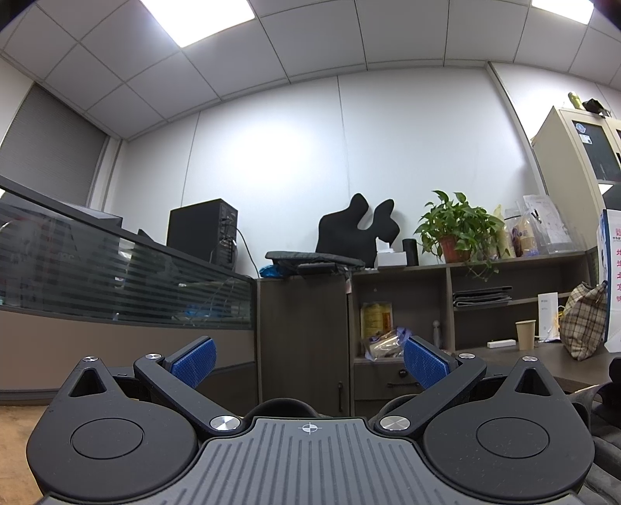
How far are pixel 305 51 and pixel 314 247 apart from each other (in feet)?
4.544

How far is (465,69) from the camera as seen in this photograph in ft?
5.161

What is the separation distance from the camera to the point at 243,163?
1.851m

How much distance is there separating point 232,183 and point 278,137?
0.443 m

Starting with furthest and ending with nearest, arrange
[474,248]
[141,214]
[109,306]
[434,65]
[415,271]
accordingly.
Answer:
[141,214], [434,65], [415,271], [474,248], [109,306]

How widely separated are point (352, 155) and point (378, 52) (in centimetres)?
86.0

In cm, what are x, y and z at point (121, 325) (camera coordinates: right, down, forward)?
(-45.4, 13.6, 57.1)

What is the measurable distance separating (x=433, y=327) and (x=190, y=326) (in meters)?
1.053

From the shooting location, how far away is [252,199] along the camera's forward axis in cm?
177.3

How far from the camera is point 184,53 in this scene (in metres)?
1.479

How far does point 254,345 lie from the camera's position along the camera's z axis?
1.230 m

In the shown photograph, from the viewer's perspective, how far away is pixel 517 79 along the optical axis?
1390 mm

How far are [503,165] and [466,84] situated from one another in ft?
2.339

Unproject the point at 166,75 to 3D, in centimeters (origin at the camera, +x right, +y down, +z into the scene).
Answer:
(-111.9, -147.6, 164.5)

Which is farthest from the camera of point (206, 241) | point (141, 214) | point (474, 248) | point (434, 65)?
point (141, 214)

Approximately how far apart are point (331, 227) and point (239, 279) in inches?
22.78

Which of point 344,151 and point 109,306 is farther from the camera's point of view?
point 344,151

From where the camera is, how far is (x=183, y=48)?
4.693 ft

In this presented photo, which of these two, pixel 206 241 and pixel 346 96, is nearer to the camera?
pixel 206 241

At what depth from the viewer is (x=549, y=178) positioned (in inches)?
45.39

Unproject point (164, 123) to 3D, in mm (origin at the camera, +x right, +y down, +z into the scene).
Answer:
(-1380, -1347, 2202)

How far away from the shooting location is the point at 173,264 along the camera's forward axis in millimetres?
788

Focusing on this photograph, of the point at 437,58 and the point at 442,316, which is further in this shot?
the point at 437,58
